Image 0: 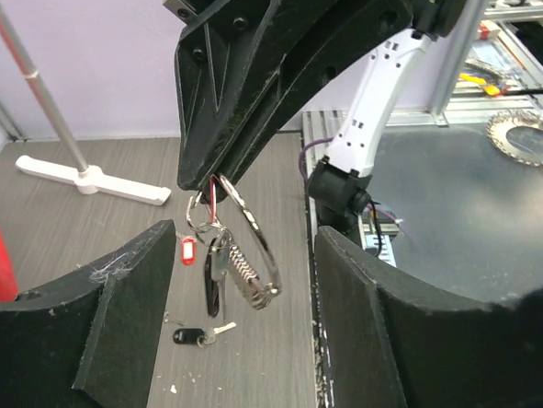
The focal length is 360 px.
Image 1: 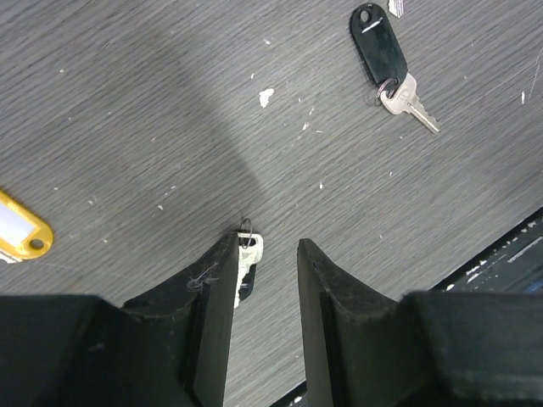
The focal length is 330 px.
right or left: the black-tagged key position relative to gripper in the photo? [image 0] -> left
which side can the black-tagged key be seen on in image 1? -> right
